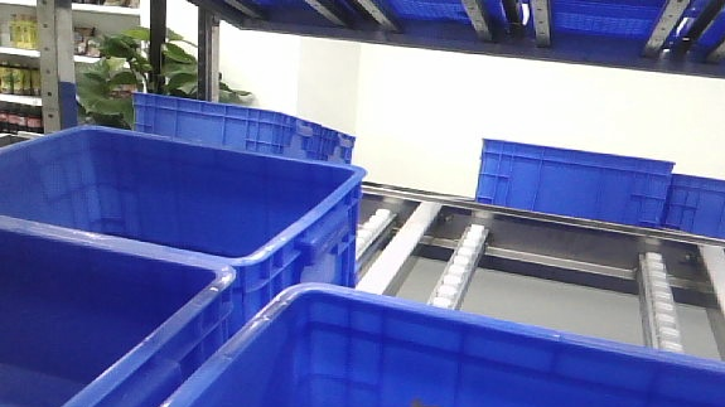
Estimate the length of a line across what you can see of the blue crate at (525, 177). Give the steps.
Real size ≈ 41.8 cm
Edges: (481, 170), (666, 195)
Size in pixels = sqrt((666 - 481)^2 + (195 - 170)^2) = 187 px
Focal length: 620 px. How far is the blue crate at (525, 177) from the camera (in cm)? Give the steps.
Distance = focal length * real size / size in pixels = 620 * 41.8 / 187 = 138.6 cm
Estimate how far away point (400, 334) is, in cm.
48.7
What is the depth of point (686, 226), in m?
1.693
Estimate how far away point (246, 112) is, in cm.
159.9
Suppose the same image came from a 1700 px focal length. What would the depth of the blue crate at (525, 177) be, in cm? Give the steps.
Distance = focal length * real size / size in pixels = 1700 * 41.8 / 187 = 380.0 cm
